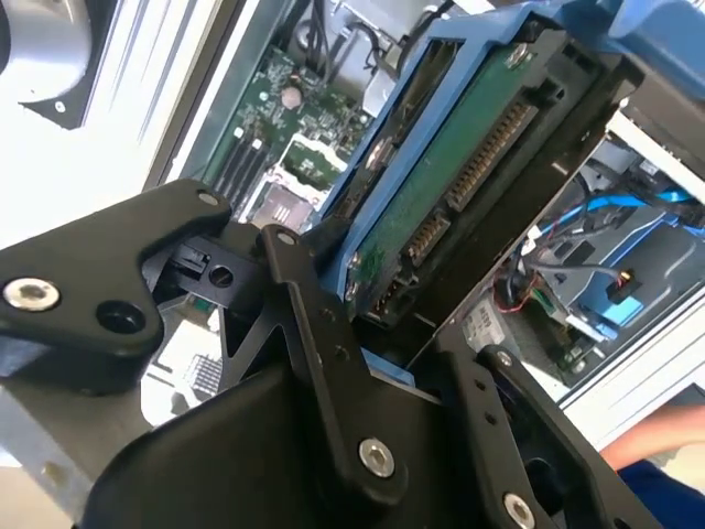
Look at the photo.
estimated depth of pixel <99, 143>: 493 mm
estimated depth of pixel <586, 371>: 404 mm
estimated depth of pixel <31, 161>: 507 mm
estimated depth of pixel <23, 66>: 380 mm
